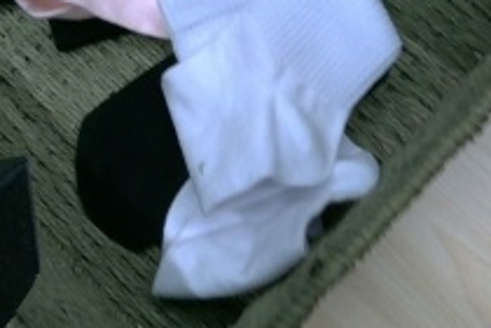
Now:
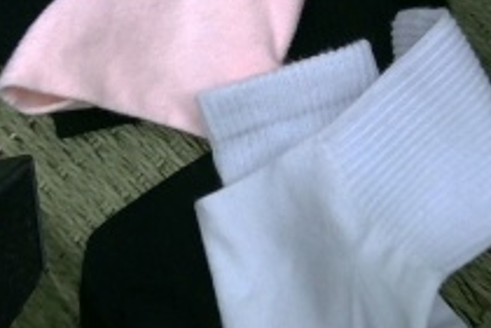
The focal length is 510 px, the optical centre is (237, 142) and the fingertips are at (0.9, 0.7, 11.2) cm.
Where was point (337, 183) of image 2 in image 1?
[257, 37]
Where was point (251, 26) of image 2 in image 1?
out of view
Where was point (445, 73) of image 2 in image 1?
out of view
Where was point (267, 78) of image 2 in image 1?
out of view
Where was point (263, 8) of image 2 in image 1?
out of view
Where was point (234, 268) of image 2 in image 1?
[192, 118]
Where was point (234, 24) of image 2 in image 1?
out of view
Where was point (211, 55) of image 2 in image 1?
out of view
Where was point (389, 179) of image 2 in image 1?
[295, 35]
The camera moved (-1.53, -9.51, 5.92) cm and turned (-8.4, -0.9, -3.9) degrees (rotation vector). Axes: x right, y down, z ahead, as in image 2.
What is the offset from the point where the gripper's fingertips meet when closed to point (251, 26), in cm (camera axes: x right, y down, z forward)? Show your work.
In image 1: out of view, so can't triangulate
Depth by eye ≈ 19.8 cm
Right of the camera = (x - centre x) * depth / focal length = (251 - 237) * 19.8 / 510 = 0.5 cm
Down from the camera = (y - centre y) * depth / focal length = (26 - 142) * 19.8 / 510 = -4.5 cm
From the fingertips = (right, down, depth) - fingertips = (0.5, -4.5, 19.8) - (0.9, 0.7, 11.2) = (-0.4, -5.2, 8.6) cm
Between the fingers? no
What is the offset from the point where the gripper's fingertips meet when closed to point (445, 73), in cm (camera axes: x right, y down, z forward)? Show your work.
In image 1: out of view, so can't triangulate
Depth by eye ≈ 17.2 cm
Right of the camera = (x - centre x) * depth / focal length = (445 - 237) * 17.2 / 510 = 7.0 cm
Down from the camera = (y - centre y) * depth / focal length = (73 - 142) * 17.2 / 510 = -2.3 cm
From the fingertips = (right, down, depth) - fingertips = (7.0, -2.3, 17.2) - (0.9, 0.7, 11.2) = (6.1, -3.0, 6.0) cm
Between the fingers? no
